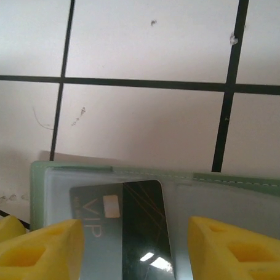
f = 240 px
What depth would a depth sensor at the camera report for the card holder located at column 178, row 177?
A) 5.9 cm
B) 11.6 cm
C) 3.0 cm
D) 22.9 cm
Answer:
B)
Estimate the real-world distance between the point at column 124, row 127 and the credit card located at column 126, row 216.
A) 4.6 cm
B) 3.2 cm
Answer:
A)
I'd like the distance from the camera to the credit card located at column 126, row 216.
A) 5.7 cm
B) 12.0 cm
Answer:
B)
Checking: how far is the point at column 198, row 47 from my camera right now?
A) 19.8 cm
B) 11.4 cm
Answer:
B)
What's the distance from my viewpoint to the point at column 177, row 217?
A) 26.9 cm
B) 17.4 cm
C) 11.2 cm
Answer:
C)
